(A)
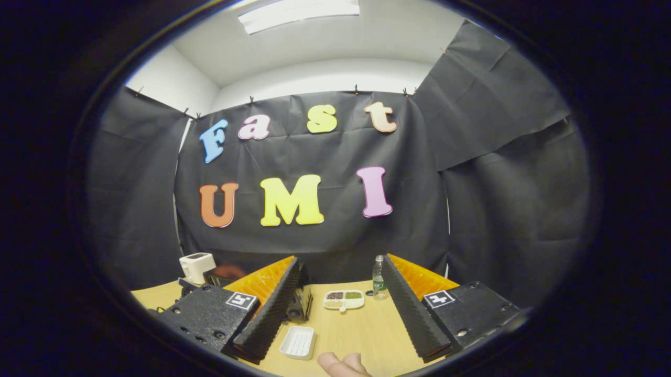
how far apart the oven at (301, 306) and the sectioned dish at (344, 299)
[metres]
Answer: Around 0.229 m, point to point.
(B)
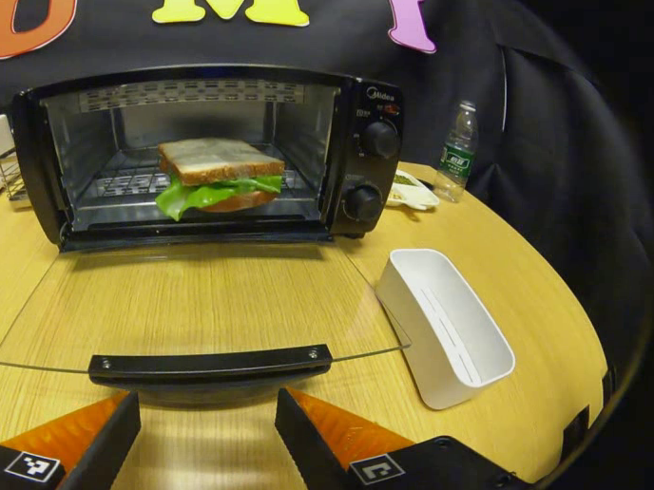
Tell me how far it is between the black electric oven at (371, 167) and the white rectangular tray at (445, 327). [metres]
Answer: Roughly 0.171 m in a straight line.
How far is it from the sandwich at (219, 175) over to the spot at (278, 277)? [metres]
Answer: Close to 0.113 m.
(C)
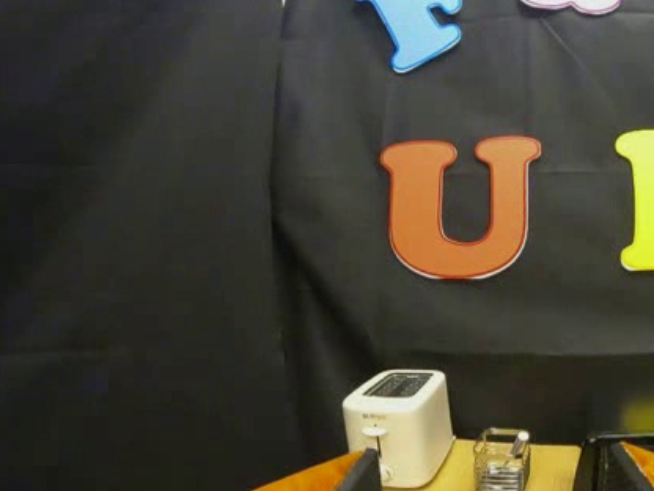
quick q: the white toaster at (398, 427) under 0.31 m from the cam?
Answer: No
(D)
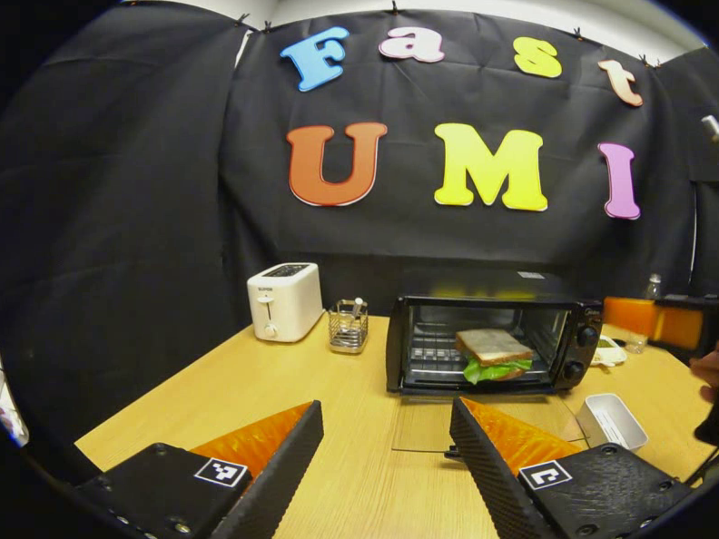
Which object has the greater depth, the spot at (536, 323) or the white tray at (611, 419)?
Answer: It's the spot at (536, 323).
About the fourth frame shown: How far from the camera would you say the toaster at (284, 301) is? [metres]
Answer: 0.573 m or so.
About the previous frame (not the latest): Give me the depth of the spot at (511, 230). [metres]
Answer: Close to 0.837 m.
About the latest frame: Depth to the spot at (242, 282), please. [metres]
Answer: Its depth is about 0.920 m.
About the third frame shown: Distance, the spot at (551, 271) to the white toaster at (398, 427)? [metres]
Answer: Somewhere around 0.407 m.
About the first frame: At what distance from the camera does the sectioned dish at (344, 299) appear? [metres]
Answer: Close to 0.550 m.
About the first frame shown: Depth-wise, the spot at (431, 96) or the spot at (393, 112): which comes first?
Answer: The spot at (431, 96) is the nearer one.
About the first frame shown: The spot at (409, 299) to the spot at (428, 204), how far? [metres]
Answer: ~0.956 m
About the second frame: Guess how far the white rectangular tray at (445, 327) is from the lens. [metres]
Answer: I'd say 0.256 m.
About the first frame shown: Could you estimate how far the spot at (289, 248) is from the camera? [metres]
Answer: The camera is 0.836 m from the spot at (289, 248).
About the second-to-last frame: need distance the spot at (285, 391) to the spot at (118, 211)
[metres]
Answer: They're about 0.510 m apart.
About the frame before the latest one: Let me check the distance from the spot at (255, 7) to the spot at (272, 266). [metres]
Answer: It comes to 0.625 m.
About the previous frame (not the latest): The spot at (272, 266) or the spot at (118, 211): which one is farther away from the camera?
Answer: The spot at (272, 266) is the more distant one.
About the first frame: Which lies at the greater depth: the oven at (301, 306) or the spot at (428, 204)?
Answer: The spot at (428, 204).
